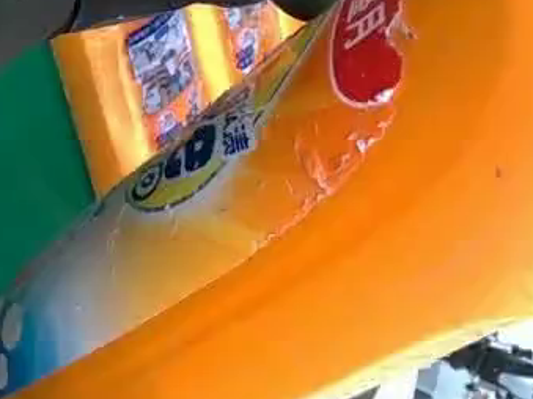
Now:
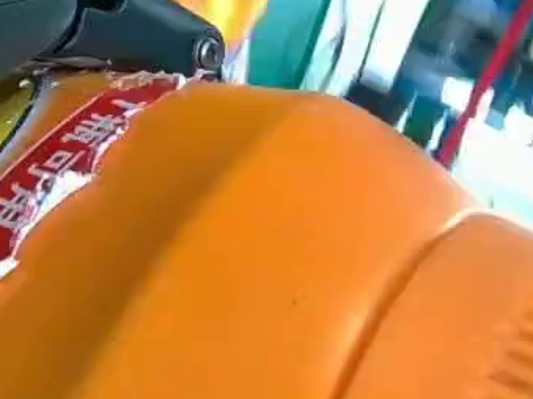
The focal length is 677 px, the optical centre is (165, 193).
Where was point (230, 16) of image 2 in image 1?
out of view
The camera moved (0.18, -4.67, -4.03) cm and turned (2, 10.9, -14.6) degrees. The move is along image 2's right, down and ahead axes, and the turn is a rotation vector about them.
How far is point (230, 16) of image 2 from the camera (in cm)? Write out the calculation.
In image 1: out of view, so can't triangulate
Depth by eye ≈ 46.1 cm
